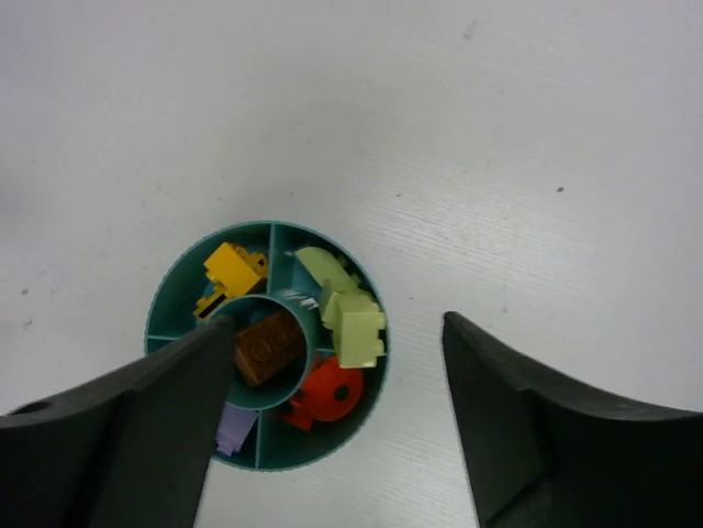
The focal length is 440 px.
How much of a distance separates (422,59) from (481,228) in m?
0.145

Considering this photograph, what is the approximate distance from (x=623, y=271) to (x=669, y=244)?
1.64 inches

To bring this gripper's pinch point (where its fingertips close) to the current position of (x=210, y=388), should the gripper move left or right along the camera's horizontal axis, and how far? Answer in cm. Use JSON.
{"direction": "left", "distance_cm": 3.6}

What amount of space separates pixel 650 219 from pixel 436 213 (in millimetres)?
168

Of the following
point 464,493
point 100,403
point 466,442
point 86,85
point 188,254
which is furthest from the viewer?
point 86,85

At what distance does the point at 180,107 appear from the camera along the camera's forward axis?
358 mm

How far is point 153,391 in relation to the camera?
0.089 meters

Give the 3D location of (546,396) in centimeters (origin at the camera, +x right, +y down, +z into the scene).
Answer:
(3.4, 2.3, 7.6)

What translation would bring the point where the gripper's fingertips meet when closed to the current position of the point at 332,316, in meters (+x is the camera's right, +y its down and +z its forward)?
(-0.007, 0.009, 0.100)

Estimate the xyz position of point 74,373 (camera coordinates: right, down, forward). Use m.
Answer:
(-0.232, 0.088, 0.356)

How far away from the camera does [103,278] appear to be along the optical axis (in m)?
0.357

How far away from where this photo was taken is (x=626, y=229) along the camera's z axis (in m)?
0.338

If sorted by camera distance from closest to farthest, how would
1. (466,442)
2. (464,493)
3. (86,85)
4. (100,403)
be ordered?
1. (100,403)
2. (466,442)
3. (464,493)
4. (86,85)

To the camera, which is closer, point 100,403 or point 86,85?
point 100,403

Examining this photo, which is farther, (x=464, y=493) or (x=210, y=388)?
(x=464, y=493)

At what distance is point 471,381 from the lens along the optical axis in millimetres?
113

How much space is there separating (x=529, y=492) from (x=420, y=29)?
1.184ft

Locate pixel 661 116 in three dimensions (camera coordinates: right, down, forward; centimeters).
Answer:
(24.4, -12.0, 34.0)

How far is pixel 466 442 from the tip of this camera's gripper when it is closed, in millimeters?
55

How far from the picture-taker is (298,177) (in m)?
0.352

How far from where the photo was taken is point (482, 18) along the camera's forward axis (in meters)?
0.349

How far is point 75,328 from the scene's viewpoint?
0.357m

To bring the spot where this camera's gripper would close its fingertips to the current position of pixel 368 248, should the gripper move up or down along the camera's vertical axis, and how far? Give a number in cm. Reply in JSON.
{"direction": "up", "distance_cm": 3.4}

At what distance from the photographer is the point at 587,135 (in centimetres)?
34.2

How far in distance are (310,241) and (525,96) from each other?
0.701 ft

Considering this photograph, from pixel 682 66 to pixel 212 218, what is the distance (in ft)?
1.296

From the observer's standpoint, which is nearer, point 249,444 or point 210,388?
point 210,388
